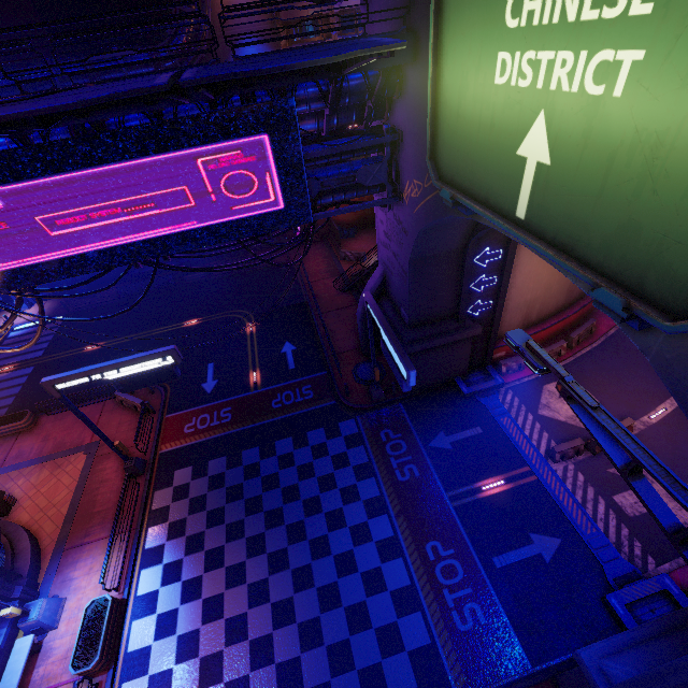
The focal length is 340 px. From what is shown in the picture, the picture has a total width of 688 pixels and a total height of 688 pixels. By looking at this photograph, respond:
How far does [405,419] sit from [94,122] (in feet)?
56.9

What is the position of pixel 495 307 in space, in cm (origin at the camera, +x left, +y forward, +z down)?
(-784, 1786, -187)

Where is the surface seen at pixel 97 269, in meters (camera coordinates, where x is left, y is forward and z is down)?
(8.96, 12.49, -2.71)

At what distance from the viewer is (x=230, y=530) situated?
15.8m

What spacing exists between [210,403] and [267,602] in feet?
38.5

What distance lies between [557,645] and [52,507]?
22964mm

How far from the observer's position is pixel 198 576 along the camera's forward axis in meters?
14.6

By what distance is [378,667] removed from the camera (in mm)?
11781

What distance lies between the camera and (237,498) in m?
16.9

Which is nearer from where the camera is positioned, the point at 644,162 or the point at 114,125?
the point at 644,162

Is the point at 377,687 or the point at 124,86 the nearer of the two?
the point at 124,86

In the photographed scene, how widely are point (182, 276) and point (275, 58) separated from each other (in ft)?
105

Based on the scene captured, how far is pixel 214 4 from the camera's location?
3103 cm

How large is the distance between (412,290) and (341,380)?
803 centimetres

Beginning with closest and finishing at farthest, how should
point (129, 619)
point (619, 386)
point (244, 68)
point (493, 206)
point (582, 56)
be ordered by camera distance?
point (582, 56), point (244, 68), point (493, 206), point (129, 619), point (619, 386)

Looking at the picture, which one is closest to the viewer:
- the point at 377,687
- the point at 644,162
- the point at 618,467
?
the point at 618,467

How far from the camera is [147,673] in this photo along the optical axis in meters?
12.4

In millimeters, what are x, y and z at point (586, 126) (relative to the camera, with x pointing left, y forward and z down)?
(-3397, 4820, -3050)

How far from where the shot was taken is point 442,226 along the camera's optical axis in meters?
13.1

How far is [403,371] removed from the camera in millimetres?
12469

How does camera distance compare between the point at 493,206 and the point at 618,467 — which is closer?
the point at 618,467

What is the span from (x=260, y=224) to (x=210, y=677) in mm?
16337

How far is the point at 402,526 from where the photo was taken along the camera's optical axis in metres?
15.0
